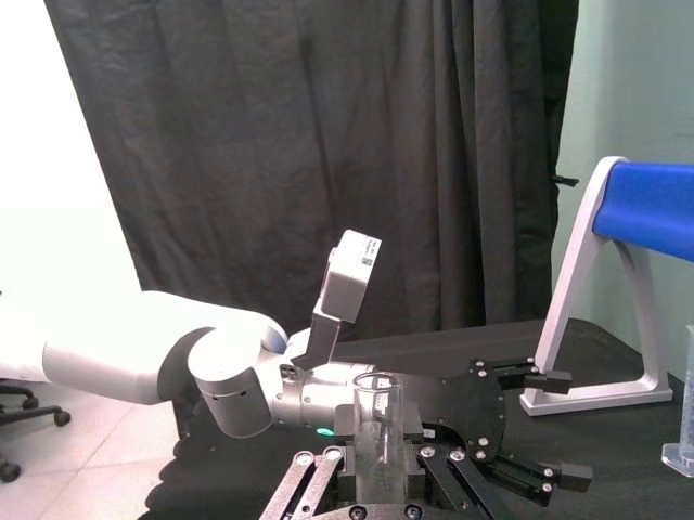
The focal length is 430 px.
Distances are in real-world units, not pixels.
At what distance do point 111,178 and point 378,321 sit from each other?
870 millimetres

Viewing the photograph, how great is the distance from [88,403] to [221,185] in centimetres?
154.8

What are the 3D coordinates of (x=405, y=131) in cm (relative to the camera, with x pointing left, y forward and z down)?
(-13.4, 106.1, -33.7)

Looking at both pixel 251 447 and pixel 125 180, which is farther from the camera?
pixel 125 180

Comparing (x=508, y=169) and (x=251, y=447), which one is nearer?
(x=251, y=447)

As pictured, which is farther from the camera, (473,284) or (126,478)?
(126,478)

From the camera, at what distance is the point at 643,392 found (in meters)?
0.479

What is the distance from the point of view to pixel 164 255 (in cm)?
127.0

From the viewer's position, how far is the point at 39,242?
1.629 metres

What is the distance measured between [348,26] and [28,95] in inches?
46.51

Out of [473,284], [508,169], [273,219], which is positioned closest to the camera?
[508,169]

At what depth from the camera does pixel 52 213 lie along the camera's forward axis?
1587mm

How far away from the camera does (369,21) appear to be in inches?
40.71

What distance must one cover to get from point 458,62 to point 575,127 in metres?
0.478

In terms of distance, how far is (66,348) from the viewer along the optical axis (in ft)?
1.210

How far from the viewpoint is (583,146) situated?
1113 mm

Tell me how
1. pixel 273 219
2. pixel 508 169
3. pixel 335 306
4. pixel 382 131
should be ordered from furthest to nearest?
1. pixel 273 219
2. pixel 382 131
3. pixel 508 169
4. pixel 335 306

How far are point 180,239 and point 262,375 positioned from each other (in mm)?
1023

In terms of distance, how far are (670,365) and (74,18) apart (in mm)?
1644

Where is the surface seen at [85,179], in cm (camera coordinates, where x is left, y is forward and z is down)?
(96.0, 152.8, -31.7)

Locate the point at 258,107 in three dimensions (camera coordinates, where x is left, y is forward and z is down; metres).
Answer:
(0.243, 1.116, -0.418)

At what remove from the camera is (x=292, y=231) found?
121.0cm

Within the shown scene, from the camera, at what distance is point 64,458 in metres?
1.677
